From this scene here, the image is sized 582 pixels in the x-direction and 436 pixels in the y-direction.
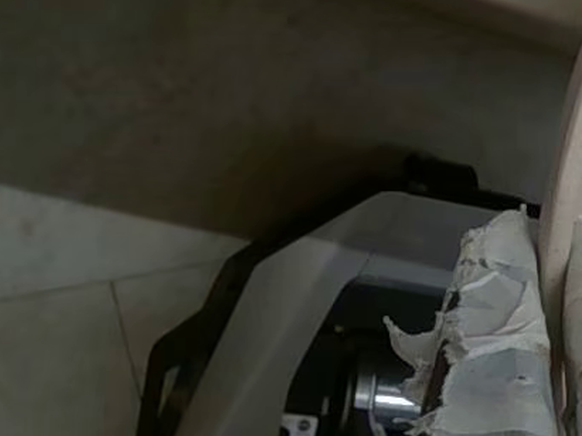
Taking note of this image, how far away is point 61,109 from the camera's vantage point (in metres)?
1.085

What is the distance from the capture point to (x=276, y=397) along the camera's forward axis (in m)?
0.920

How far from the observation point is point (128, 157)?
3.620ft

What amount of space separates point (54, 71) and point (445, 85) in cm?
43.5

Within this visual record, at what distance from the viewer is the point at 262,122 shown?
110.6 cm

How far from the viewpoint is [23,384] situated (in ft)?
3.814

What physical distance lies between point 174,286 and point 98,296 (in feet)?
0.287

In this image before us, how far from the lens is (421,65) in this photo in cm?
110.6

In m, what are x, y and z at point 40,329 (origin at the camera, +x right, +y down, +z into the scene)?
(-0.288, 0.135, 1.146)

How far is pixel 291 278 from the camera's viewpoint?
2.913 feet

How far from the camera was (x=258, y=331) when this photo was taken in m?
0.902

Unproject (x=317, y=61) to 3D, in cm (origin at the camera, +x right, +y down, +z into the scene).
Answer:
(3.5, -17.8, 109.6)

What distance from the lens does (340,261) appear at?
88.3 centimetres

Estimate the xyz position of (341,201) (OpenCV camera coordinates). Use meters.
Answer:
(0.051, -0.014, 0.902)

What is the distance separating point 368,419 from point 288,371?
0.128 m

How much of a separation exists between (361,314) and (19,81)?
17.91 inches
